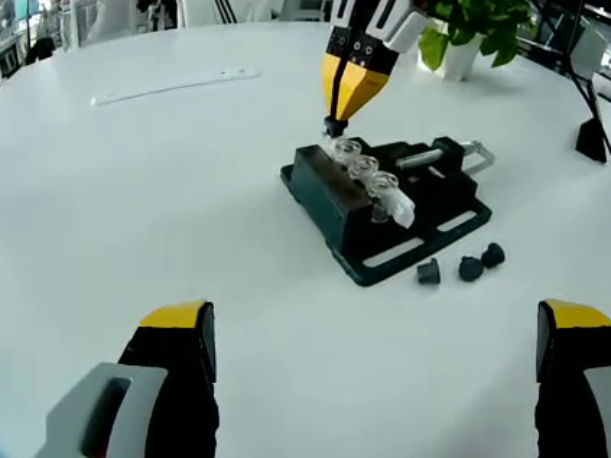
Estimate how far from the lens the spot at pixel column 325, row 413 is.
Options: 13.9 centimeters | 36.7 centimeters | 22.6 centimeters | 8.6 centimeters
13.9 centimeters
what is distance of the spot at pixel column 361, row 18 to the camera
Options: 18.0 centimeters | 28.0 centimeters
18.0 centimeters
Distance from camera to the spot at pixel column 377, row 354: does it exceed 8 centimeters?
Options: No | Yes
Yes
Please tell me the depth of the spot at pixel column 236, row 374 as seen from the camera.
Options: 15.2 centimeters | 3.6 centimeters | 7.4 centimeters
15.2 centimeters
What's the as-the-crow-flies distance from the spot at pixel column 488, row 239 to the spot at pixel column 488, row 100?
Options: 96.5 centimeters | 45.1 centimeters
45.1 centimeters
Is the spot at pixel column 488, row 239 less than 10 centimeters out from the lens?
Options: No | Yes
No
